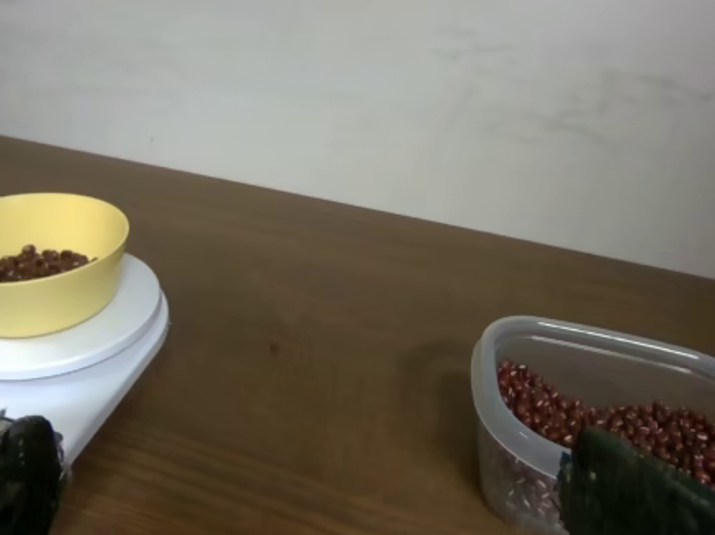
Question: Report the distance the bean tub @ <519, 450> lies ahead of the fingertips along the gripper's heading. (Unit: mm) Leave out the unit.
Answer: 109

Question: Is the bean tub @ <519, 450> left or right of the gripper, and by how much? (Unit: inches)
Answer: 3.6 to the right

